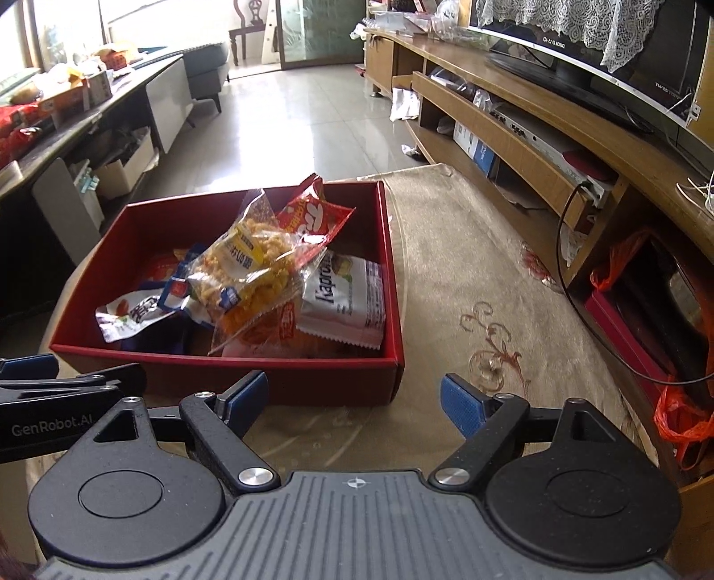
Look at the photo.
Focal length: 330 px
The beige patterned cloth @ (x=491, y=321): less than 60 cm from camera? yes
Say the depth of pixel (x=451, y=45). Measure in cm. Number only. 80.3
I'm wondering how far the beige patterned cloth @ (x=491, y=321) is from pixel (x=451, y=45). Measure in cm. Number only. 101.1
